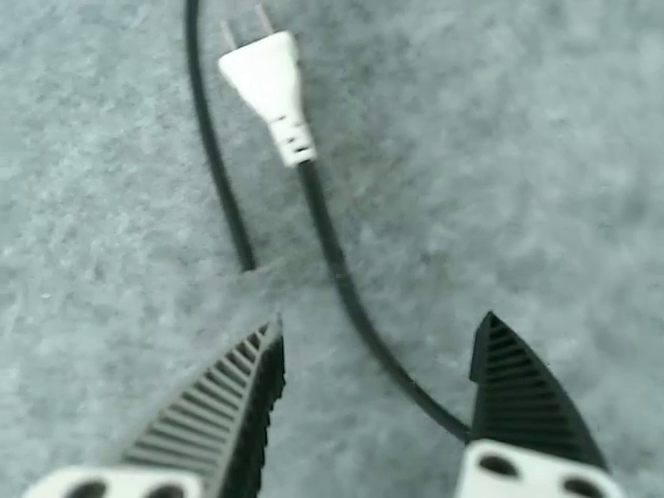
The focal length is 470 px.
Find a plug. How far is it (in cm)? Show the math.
Location: (261, 70)
Edges: (251, 43), (311, 159)
Apparent span = sqrt((311 - 251)**2 + (159 - 43)**2) = 131 px
Actual span ~ 4.2 cm
Depth = focal length * actual span / apparent span = 470 * 4.2 / 131 = 15.1 cm
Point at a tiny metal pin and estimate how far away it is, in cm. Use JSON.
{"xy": [264, 16], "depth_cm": 16.4}
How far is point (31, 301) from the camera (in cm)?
16.4
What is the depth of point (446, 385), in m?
0.149
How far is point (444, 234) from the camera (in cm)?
15.2
